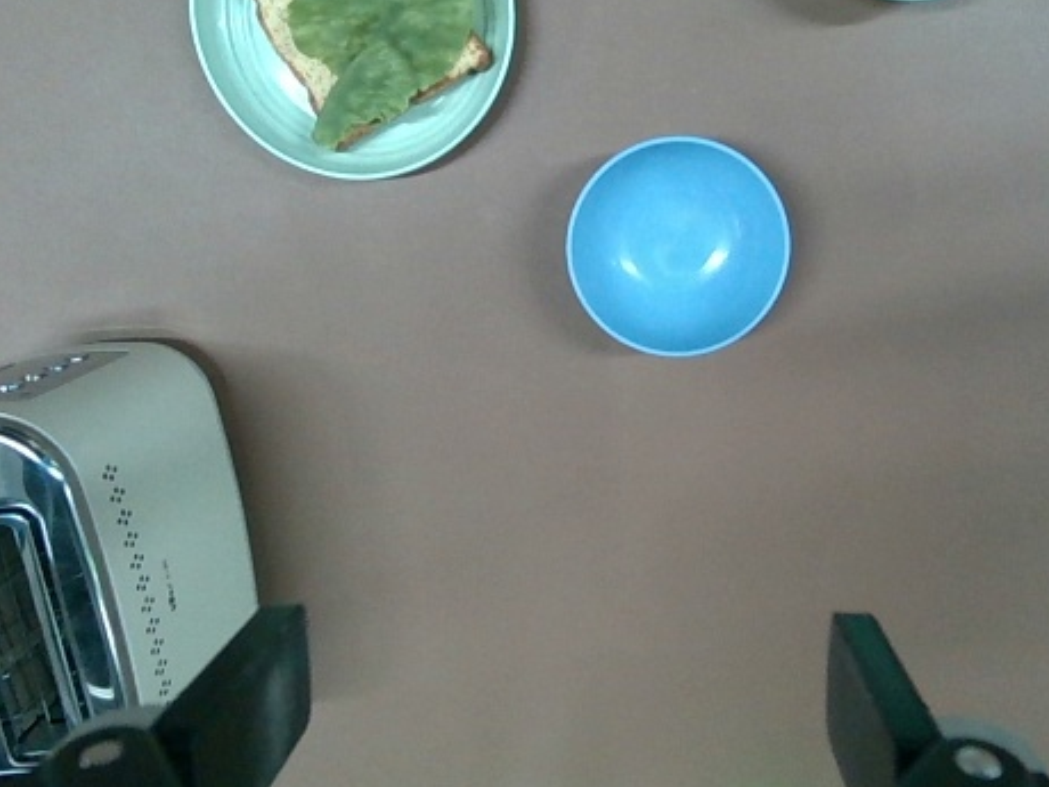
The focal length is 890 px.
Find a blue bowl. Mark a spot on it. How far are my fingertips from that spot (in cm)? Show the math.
Where the fingertips would meet: at (569, 661), depth ≈ 16.4 cm
Blue bowl: at (676, 226), depth ≈ 58.3 cm
Forward = object depth - fingertip depth = 58.3 - 16.4 = 41.9 cm
Right of the fingertips ≈ 4.4 cm
Down from the fingertips ≈ -12.8 cm
Straight-line distance = sqrt(forward^2 + right^2 + down^2) = sqrt(41.9^2 + 4.4^2 + (-12.8)^2) = 44.0 cm
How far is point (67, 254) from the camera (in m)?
0.594
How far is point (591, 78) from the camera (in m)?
0.571
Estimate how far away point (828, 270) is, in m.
0.598
